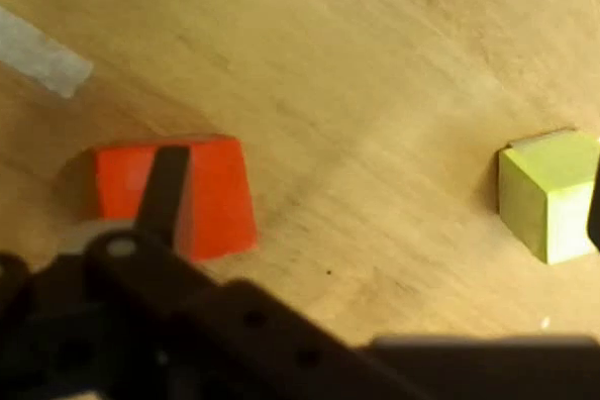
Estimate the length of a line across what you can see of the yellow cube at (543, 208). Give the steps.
Real size ~ 4.6 cm
Edge pixels: (537, 257), (554, 131)
Apparent size = sqrt((554 - 537)**2 + (257 - 131)**2) = 127 px
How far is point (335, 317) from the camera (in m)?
0.264
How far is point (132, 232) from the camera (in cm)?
11.8
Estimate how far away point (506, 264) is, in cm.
27.8
